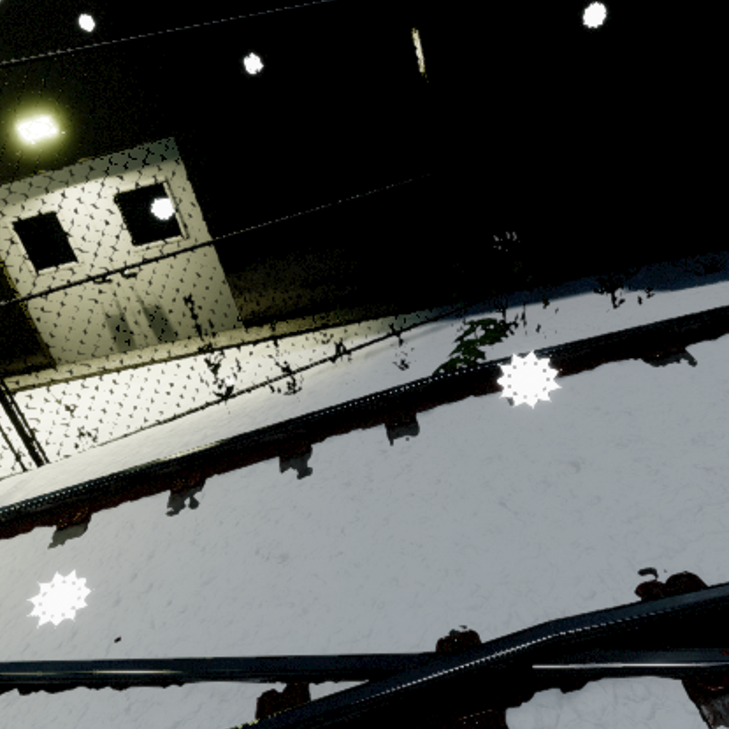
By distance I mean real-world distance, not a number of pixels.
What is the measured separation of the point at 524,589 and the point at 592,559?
306mm

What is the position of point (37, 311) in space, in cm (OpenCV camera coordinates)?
(-452, -74, 810)

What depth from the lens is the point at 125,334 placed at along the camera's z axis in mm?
8028

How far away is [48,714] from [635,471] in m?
2.69

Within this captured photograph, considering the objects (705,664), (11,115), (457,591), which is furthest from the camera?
(11,115)

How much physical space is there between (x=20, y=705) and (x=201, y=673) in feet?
2.90

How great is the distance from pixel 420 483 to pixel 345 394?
4.57 ft

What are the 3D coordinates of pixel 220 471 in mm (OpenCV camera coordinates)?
(-924, 692, 3728)

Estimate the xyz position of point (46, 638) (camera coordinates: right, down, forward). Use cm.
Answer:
(-149, 129, 279)

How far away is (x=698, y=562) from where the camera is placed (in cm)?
203

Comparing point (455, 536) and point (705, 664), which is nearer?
point (705, 664)

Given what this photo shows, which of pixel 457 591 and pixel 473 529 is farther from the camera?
pixel 473 529

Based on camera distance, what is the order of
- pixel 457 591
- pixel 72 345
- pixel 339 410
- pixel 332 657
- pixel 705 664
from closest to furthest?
pixel 705 664 < pixel 332 657 < pixel 457 591 < pixel 339 410 < pixel 72 345

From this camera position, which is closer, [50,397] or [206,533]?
[206,533]

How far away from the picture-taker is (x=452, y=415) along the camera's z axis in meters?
3.55

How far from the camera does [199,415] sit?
506 cm

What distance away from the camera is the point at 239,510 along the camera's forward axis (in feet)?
10.8

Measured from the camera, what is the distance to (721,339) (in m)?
3.49

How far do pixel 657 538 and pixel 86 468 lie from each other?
402 centimetres

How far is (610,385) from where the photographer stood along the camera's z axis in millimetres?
3382

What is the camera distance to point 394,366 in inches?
181

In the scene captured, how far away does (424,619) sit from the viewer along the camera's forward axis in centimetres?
219

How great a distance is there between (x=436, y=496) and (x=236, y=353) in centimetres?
453
